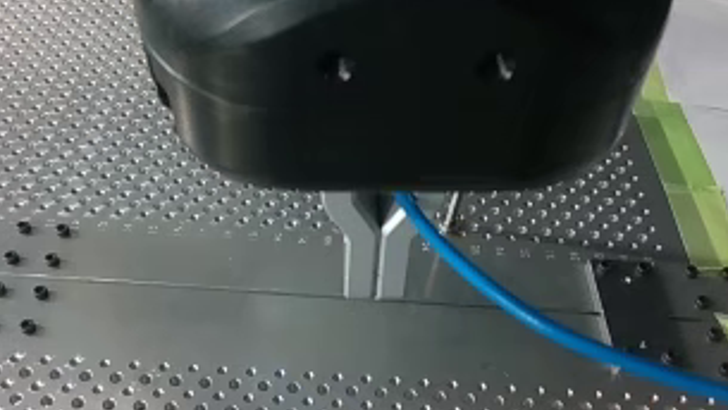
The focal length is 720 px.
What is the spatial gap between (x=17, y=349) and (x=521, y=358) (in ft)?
1.16

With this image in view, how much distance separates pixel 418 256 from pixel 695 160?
29.5cm

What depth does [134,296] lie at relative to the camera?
523 millimetres

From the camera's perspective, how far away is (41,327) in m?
0.50

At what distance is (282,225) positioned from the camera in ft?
1.93

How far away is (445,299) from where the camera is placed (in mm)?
552

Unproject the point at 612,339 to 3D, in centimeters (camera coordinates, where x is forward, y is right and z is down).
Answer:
(53.8, 18.1, 9.9)

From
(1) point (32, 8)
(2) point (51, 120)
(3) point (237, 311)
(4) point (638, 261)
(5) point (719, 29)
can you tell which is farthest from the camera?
(5) point (719, 29)

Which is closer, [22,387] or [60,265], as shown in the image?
[22,387]

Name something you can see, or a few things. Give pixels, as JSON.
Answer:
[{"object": "cable", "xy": [574, 339]}]

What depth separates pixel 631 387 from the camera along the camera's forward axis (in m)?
0.52

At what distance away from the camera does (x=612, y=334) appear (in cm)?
54.0

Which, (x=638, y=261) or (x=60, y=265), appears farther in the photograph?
(x=638, y=261)

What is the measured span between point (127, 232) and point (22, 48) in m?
0.27

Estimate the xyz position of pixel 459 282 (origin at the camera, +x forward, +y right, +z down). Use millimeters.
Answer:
(565, 74, 60)

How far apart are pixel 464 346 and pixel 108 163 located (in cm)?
33.5

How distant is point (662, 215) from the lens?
0.64 m

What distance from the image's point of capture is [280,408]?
1.555ft
